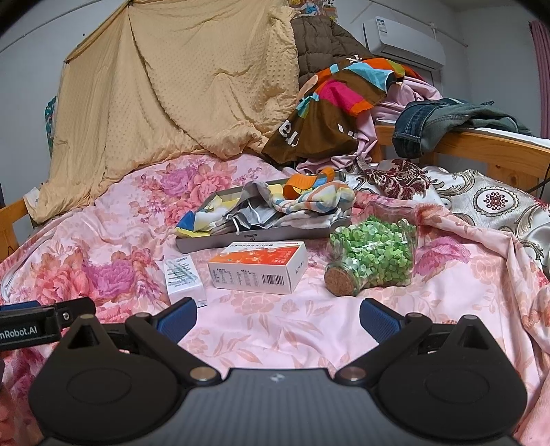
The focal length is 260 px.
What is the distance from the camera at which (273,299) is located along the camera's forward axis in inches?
12.77

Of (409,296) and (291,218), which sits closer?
(409,296)

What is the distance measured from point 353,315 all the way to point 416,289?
87mm

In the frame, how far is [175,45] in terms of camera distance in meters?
0.899

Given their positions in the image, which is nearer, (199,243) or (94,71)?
(199,243)

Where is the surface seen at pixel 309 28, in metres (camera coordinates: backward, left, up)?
(-0.773, -0.129, 0.859)

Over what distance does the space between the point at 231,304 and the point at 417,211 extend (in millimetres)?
325

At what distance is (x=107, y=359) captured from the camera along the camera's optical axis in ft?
0.160

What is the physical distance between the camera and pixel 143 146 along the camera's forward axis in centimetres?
79.9

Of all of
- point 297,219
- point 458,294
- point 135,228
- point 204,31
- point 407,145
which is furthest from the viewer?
point 204,31

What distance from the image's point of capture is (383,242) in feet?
1.084

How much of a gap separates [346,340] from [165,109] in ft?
3.437

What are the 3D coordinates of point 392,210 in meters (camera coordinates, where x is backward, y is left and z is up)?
(-0.366, -0.176, 0.043)

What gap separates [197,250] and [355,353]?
37.1cm

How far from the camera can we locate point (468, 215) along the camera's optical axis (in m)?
0.332

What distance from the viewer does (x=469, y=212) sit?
1.092ft

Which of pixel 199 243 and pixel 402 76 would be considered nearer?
pixel 199 243

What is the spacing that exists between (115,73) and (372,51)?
154.9cm

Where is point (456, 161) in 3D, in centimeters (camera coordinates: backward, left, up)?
(-42.9, -37.9, 16.4)

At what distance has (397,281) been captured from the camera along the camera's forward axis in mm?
309

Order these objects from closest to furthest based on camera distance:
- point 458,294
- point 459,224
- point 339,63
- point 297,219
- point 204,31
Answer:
point 458,294, point 459,224, point 297,219, point 339,63, point 204,31

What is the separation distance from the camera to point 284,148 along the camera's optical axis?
2.654ft

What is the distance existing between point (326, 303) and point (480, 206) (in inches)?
11.93
